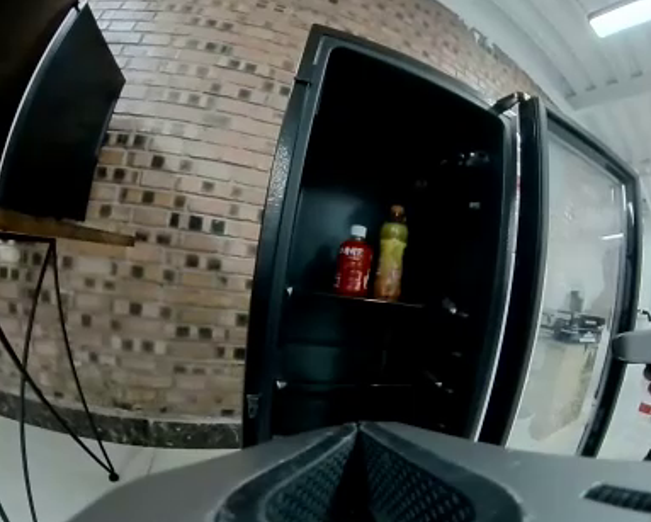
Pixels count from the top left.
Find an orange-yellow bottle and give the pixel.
(x=391, y=254)
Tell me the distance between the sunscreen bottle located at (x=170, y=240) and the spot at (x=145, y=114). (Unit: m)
No sunscreen bottle visible
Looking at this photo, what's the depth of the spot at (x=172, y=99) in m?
0.80
